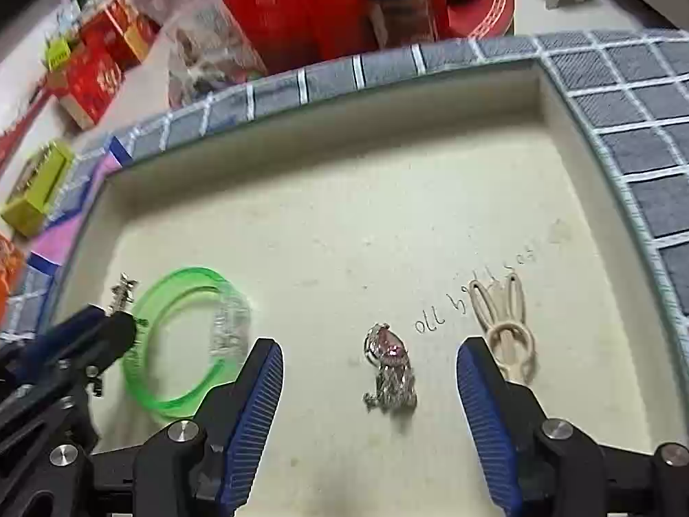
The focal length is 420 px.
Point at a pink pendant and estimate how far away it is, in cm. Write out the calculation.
Position in the image: (390, 369)
Opposite edges: (390, 328), (390, 414)
Apparent span = 414 - 328 = 86 px
True span ~ 3.4 cm
Distance = focal length * true span / apparent span = 420 * 3.4 / 86 = 16.6 cm
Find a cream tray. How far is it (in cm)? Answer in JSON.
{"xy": [352, 214], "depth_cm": 21.4}
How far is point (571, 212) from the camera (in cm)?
18.1
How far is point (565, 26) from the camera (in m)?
1.171
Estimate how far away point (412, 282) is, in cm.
18.3
